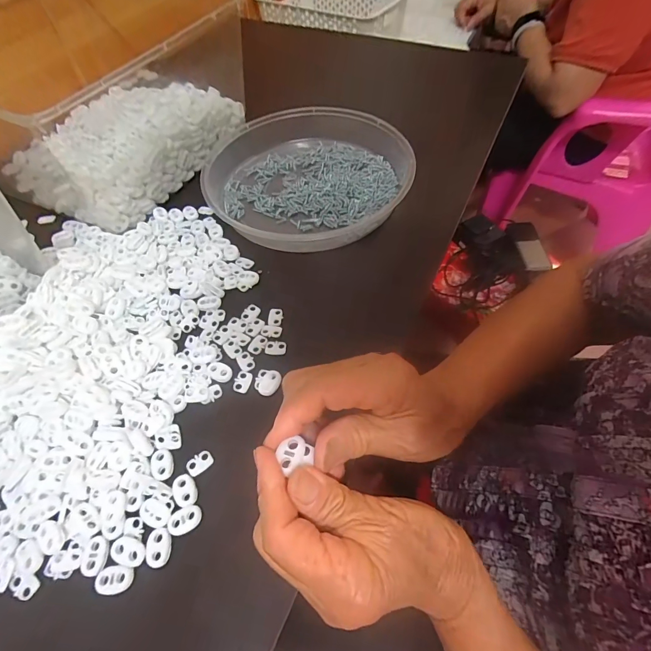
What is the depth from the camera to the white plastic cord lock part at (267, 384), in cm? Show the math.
Edges: (254, 383), (280, 383)
Physical size across the view ≈ 2.2 cm
Size in the image = 280 - 254 = 26 px
Focal length ≈ 370 px
Distance from the camera = focal length × physical size / size in the image = 370 × 2.2 / 26 = 31.3 cm
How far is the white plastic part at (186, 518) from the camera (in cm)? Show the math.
Edges: (167, 530), (201, 510)
Physical size across the view ≈ 2.6 cm
Size in the image = √((201 - 167)² + (530 - 510)²) = 39 px
Distance from the camera = focal length × physical size / size in the image = 370 × 2.6 / 39 = 24.7 cm
